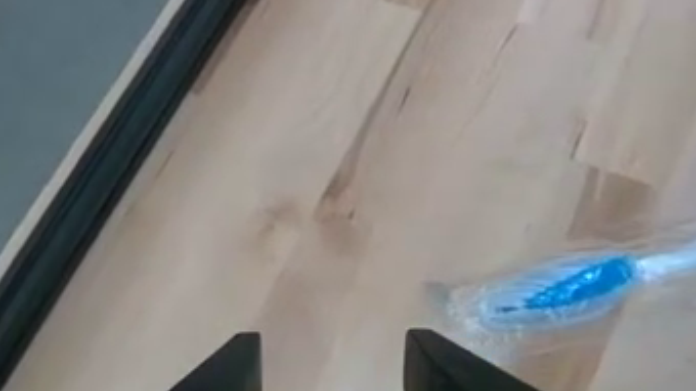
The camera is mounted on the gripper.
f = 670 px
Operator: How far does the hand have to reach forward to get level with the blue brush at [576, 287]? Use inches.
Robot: 0.8 in.
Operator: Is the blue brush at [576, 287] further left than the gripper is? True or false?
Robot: False
